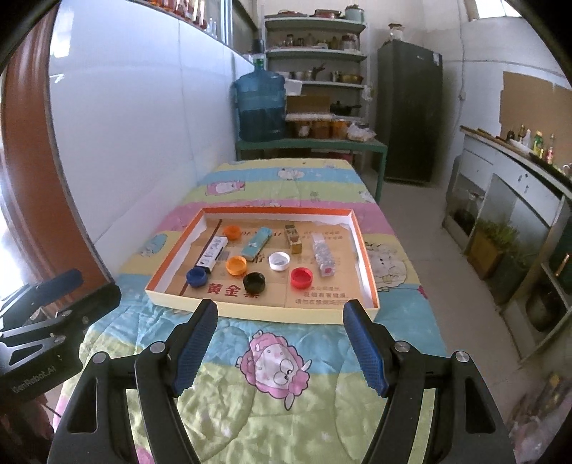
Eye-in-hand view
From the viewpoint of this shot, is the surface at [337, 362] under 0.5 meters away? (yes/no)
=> yes
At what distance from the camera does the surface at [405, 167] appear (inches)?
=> ~73.5 inches
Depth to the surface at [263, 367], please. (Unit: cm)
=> ~20.8 centimeters
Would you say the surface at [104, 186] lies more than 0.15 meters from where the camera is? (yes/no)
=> yes
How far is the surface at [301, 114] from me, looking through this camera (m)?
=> ~1.044 meters
